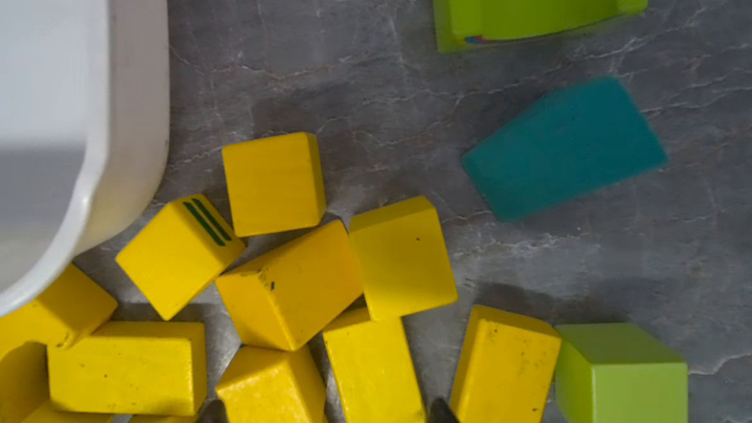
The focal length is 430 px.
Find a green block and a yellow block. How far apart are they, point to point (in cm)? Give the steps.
Green block: at (621, 376), depth ≈ 13.9 cm
Yellow block: at (184, 247), depth ≈ 15.0 cm
Difference across the image ≈ 14.9 cm
Depth difference = 15.0 − 13.9 = 1.1 cm
Distance = √(difference across the image² + depth difference²) = √(14.9² + 1.1²) = 14.9 cm
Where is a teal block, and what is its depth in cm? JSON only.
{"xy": [578, 143], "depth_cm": 13.6}
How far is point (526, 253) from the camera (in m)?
0.169
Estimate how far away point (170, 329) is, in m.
0.175
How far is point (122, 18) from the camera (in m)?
0.115
